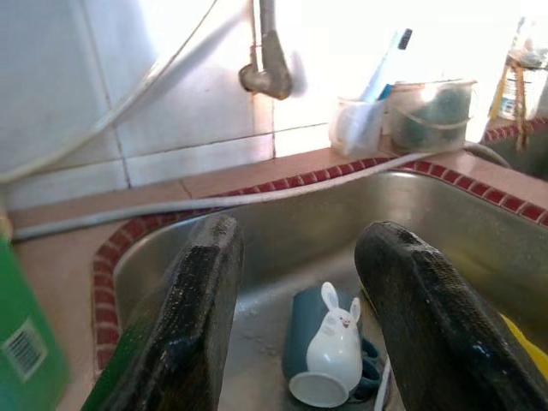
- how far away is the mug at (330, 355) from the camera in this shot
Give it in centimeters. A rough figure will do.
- Roughly 32 cm.
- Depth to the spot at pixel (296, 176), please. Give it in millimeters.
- 433 mm.
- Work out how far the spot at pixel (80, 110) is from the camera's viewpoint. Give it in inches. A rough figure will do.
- Looks like 14 in.
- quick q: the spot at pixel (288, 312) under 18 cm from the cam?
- No
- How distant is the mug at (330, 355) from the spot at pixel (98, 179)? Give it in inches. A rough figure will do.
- Best guess: 12 in.
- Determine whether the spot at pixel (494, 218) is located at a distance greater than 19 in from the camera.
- No
